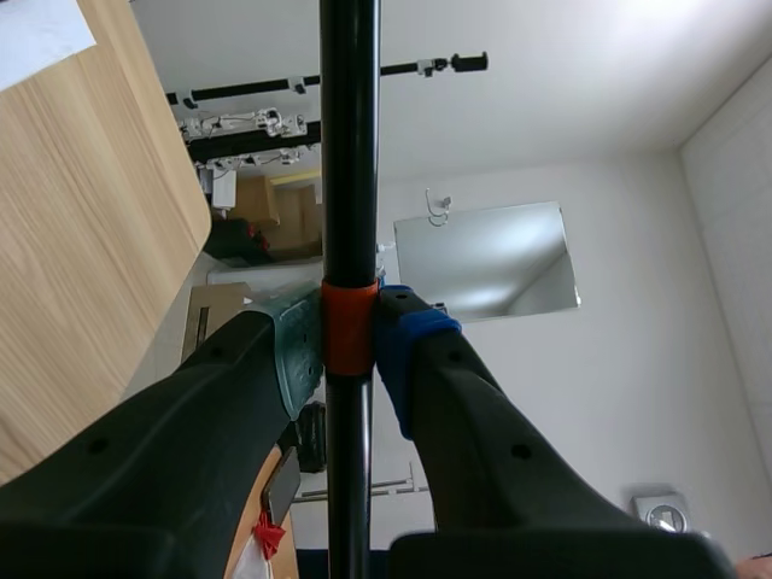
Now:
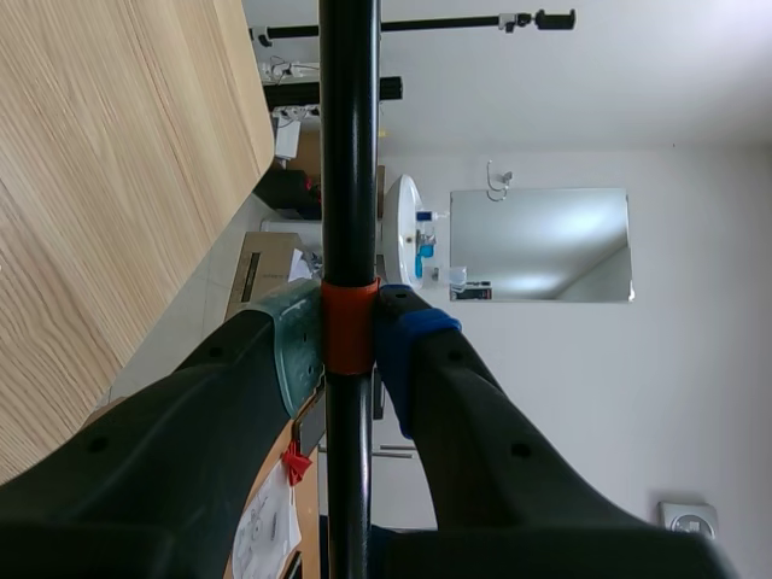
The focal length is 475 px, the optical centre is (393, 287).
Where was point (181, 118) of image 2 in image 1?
[109, 212]
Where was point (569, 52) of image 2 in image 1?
[490, 86]
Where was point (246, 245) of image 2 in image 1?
[193, 300]
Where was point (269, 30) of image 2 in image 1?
[194, 93]
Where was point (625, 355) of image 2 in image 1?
[580, 359]
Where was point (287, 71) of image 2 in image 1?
[217, 125]
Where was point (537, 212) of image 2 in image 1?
[479, 233]
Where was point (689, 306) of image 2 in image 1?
[631, 305]
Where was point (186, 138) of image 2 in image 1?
[116, 231]
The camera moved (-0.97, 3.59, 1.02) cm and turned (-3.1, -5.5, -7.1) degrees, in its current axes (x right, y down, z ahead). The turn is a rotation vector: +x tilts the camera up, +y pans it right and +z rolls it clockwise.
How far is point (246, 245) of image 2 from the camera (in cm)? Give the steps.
In image 1: (193, 300)
Lens distortion: small
Without the rotation = (193, 300) rotated by (3.1, 5.5, 7.1) degrees = (246, 253)
Parallax in y = 253 - 245 = 8 px, too small to triangulate
Estimated depth: about 210.2 cm
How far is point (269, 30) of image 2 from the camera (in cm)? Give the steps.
In image 1: (194, 93)
Lens distortion: small
Without the rotation = (194, 93) rotated by (3.1, 5.5, 7.1) degrees = (268, 49)
Parallax in y = 49 - 30 = 19 px
Pixels from centre = 49 - 287 = -238 px
Depth = (focal length * move down - pixels from centre * move ahead) / parallax = (475 * 3.59 - (-238) * 1.02) / 19 = (1705.25 - (-242.76)) / 19 = 1948.01 / 19 = 102.5 cm
